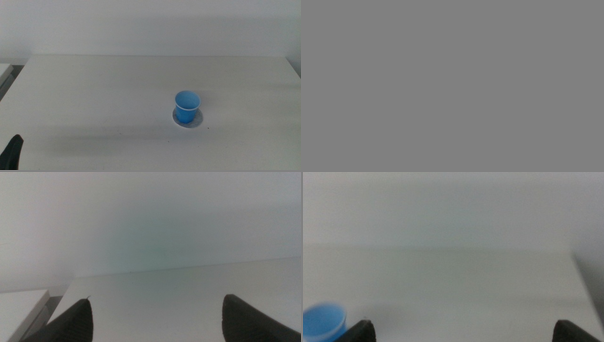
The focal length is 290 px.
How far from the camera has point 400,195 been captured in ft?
2.054

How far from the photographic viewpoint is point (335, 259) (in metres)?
0.680

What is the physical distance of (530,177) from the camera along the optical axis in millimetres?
595

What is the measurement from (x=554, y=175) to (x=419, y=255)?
33.8cm

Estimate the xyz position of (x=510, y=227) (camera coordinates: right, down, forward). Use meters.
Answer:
(0.128, -0.068, 0.660)

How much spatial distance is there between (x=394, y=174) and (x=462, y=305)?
0.301 metres

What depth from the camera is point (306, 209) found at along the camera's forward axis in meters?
0.660

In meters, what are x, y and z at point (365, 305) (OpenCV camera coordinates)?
(-0.169, 0.092, 0.546)

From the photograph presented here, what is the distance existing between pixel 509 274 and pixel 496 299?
0.283 feet

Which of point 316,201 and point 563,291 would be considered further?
point 316,201

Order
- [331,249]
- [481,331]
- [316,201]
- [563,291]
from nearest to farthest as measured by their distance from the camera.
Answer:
[481,331], [563,291], [316,201], [331,249]

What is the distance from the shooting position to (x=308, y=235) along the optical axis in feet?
2.309

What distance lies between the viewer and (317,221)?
26.69 inches

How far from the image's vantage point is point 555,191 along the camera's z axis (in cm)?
61.0

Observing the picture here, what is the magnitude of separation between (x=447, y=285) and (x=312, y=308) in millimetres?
262

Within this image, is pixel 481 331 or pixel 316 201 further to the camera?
pixel 316 201

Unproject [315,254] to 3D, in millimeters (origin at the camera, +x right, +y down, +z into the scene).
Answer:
(-336, -6, 696)

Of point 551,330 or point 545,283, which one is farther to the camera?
point 545,283

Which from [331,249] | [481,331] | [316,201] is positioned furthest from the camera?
[331,249]

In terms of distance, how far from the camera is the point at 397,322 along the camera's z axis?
19.90 inches

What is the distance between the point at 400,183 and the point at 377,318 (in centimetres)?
28.2

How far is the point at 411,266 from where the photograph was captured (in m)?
0.653

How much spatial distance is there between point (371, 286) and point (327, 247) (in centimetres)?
20.8
